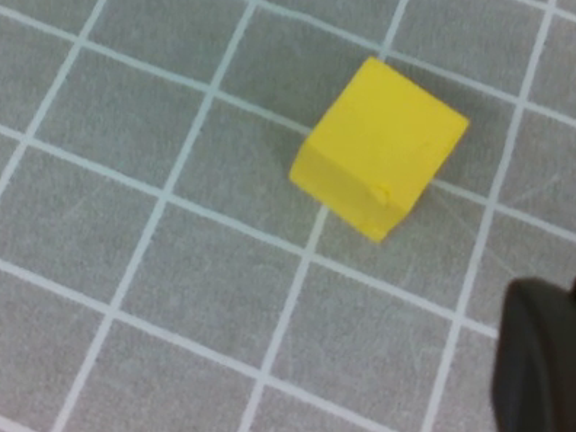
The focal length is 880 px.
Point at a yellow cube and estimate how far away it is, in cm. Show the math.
Pixel: (367, 162)
Edges: (333, 210), (419, 87)
Span in pixels = sqrt((419 - 333)**2 + (210 - 87)**2) = 150 px
Real span ~ 4.5 cm
Depth = focal length * real span / span in pixels = 880 * 4.5 / 150 = 26.4 cm
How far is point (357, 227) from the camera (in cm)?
26.7
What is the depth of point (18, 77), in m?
0.280
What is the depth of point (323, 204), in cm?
27.0
